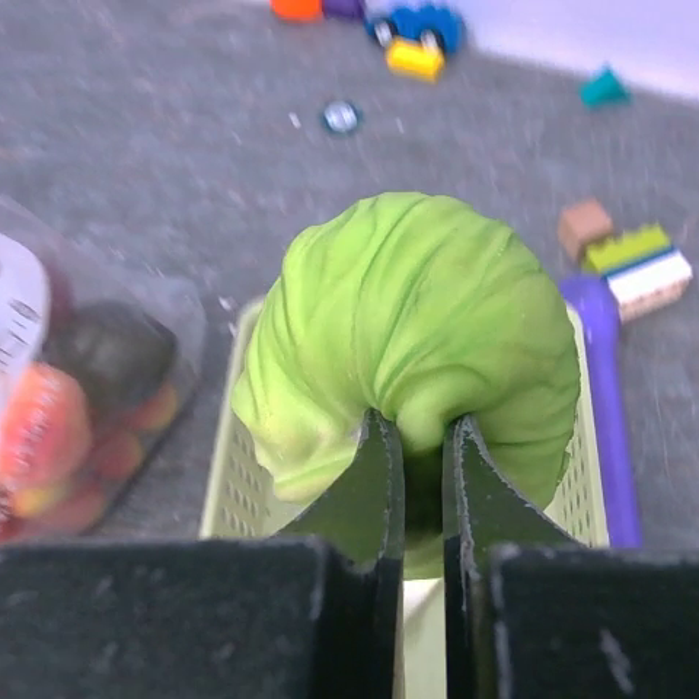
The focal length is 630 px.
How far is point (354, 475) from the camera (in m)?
0.101
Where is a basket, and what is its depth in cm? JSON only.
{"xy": [243, 510], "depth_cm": 37.5}
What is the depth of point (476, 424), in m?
0.132
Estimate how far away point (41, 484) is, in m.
0.304
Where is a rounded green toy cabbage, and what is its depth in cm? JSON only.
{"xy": [414, 326], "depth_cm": 13.3}
